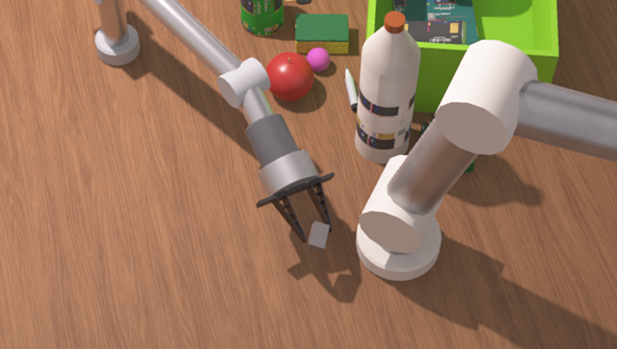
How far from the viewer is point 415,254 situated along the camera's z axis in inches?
79.05

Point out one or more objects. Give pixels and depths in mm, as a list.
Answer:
- ball (319,59): 2213 mm
- sponge (321,33): 2241 mm

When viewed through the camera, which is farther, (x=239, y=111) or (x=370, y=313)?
(x=239, y=111)

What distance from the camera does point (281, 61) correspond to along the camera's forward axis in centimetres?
216.1

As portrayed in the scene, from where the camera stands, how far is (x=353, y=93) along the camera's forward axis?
2.202m

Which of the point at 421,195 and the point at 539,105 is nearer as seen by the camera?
the point at 539,105

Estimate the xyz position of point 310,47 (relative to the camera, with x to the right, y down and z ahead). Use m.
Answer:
(0.003, -0.217, 2.250)

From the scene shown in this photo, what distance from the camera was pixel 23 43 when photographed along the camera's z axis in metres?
2.268

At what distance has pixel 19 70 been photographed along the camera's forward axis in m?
2.235

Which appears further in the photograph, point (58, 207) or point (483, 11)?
point (483, 11)

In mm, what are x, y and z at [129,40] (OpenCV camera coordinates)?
(-303, -228, 2230)

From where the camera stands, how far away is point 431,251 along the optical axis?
79.18 inches

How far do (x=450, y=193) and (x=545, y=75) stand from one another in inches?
9.47

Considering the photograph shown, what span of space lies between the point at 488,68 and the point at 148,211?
2.237 feet

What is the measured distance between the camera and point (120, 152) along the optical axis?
7.039 ft

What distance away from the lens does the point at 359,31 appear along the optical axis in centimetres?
229.4

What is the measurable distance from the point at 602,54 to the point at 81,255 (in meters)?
0.953

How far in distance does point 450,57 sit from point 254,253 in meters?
0.437
